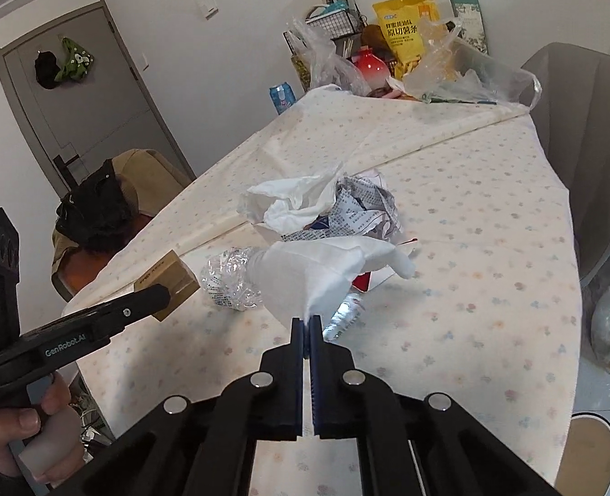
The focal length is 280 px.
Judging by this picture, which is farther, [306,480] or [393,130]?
[393,130]

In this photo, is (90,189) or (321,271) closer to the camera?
(321,271)

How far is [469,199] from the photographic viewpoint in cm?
25.8

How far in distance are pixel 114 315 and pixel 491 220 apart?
31.9 centimetres

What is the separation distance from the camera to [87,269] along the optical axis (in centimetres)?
67.2

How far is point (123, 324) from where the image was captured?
0.148 m

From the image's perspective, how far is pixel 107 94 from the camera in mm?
1244

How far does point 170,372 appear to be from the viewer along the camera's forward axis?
0.227 m

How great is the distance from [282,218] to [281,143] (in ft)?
1.379

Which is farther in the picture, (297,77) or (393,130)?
(297,77)

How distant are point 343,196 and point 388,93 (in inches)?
24.79

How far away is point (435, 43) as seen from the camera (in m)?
0.313

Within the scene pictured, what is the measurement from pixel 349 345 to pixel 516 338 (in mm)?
124

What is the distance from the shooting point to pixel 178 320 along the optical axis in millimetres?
279

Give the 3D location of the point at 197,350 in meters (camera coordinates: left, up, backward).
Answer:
(0.102, -0.096, -0.238)

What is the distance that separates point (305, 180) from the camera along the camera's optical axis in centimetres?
22.5

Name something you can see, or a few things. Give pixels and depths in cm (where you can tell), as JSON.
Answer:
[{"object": "white face mask", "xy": [329, 268], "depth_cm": 13.3}, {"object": "grey chair", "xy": [593, 132]}]

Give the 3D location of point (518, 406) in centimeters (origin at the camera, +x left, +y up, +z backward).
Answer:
(-13.0, -9.5, -11.1)
